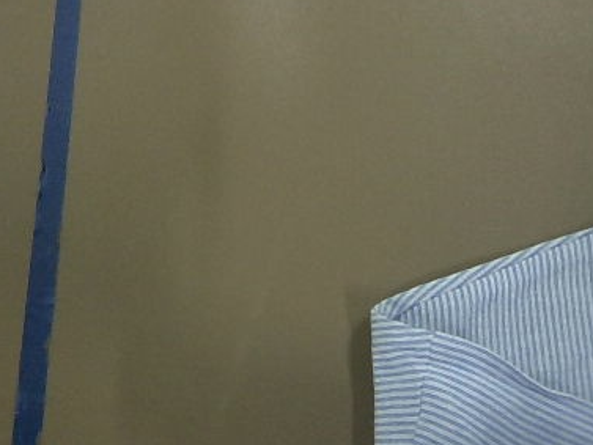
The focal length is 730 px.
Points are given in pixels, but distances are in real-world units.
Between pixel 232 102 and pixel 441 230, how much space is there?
0.092 metres

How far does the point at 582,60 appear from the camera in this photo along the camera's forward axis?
0.950 feet

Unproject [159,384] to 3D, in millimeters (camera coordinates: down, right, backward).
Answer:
(56, -47, -254)

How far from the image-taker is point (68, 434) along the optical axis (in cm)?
24.9

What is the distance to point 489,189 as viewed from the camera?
0.906 feet

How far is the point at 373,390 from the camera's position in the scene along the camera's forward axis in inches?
10.22

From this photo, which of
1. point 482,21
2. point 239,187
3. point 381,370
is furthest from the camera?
point 482,21

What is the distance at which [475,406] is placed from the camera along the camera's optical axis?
249mm

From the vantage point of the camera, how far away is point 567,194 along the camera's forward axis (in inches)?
10.93

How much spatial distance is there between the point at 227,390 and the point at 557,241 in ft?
0.427

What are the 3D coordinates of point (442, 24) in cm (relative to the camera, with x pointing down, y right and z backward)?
(-7.9, 5.8, -28.9)

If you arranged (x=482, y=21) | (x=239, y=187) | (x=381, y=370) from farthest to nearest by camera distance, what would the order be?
1. (x=482, y=21)
2. (x=239, y=187)
3. (x=381, y=370)

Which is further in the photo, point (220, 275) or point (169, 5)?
point (169, 5)

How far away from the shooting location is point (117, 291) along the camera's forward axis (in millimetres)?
259

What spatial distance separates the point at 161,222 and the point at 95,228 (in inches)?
0.94

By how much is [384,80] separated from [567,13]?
0.080 meters

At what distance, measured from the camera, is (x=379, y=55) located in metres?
0.285

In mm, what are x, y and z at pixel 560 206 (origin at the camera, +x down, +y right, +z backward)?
(-6, 98, -276)

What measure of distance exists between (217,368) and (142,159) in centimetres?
8.1

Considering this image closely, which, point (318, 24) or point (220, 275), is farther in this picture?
point (318, 24)

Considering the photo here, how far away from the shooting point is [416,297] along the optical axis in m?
0.263

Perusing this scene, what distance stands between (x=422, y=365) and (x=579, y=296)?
0.226 ft

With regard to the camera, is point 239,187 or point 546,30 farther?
point 546,30
